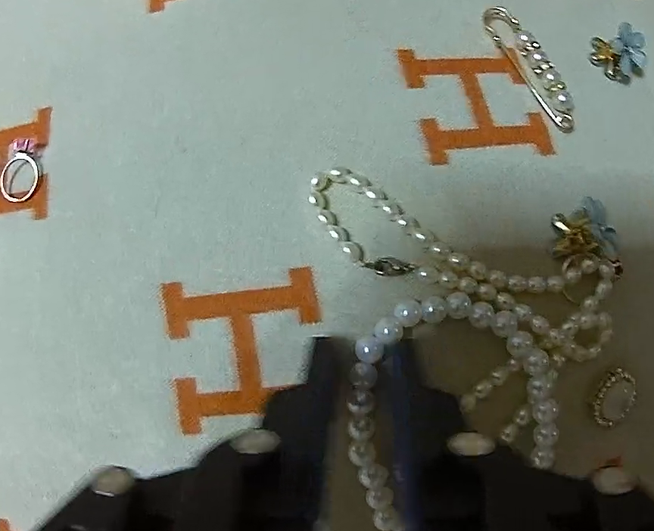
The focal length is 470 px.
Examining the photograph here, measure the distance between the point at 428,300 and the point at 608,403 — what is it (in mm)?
71

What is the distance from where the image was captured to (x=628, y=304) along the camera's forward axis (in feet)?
0.432

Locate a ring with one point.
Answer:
[20, 177]

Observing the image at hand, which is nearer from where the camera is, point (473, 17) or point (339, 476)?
point (339, 476)

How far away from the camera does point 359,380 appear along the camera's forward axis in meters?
0.128

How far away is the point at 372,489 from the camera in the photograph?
0.123 m

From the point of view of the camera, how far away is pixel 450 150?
0.464 ft

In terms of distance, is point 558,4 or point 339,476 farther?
point 558,4

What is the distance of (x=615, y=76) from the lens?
146 millimetres

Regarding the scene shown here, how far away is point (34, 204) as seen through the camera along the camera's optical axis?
139 millimetres

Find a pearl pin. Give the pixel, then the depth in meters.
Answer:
(534, 69), 0.146 meters

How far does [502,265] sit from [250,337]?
78mm

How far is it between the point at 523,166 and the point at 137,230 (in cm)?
12.6

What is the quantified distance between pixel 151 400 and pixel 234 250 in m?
0.052

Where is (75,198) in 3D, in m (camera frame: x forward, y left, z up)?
(0.139, 0.085, 0.021)

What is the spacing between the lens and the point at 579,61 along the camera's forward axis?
148 mm

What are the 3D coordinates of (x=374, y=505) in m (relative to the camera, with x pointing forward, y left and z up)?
(0.122, -0.013, -0.070)

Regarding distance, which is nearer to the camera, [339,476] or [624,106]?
[339,476]

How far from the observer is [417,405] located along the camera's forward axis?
3.67 inches
